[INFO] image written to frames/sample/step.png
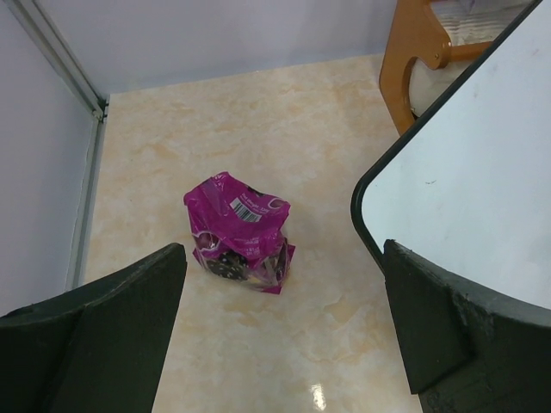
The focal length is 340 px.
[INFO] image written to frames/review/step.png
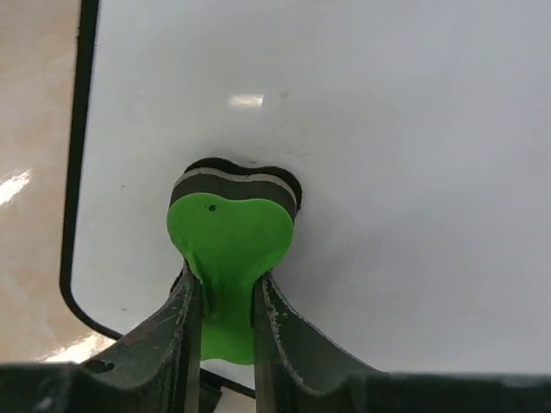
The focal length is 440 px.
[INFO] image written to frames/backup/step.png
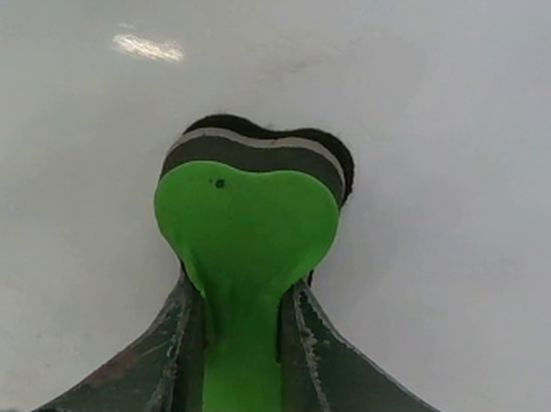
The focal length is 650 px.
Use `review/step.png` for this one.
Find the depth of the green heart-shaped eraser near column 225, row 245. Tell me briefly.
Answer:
That's 0.126 metres.
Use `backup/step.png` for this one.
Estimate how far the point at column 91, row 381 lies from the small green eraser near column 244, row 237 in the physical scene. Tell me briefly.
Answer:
About 0.045 metres, straight-line.
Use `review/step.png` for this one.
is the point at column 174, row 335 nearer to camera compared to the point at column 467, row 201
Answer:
yes
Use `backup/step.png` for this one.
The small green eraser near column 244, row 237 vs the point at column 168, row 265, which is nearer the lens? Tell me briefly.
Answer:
the small green eraser near column 244, row 237
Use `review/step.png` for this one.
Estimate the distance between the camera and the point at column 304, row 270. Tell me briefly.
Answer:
Around 0.163 metres.
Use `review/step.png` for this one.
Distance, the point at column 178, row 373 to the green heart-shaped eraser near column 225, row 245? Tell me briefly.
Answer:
About 0.058 metres apart.
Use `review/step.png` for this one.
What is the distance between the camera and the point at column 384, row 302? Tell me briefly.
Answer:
Depth: 0.165 metres.
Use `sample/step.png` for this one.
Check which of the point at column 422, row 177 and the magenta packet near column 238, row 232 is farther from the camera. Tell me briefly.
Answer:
The magenta packet near column 238, row 232, by depth.
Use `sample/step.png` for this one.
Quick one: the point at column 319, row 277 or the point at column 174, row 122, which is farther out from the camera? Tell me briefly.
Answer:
The point at column 174, row 122 sits farther back.
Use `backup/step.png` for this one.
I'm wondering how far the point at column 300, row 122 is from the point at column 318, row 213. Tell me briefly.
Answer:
Roughly 0.025 metres.
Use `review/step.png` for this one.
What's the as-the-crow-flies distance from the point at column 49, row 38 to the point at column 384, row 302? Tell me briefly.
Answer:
About 0.243 metres, straight-line.
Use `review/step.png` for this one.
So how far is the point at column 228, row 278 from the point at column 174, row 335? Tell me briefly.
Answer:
Close to 0.042 metres.
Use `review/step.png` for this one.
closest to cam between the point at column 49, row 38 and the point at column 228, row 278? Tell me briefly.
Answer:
It's the point at column 228, row 278.
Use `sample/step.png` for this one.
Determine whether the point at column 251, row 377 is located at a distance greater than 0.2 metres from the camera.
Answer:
yes
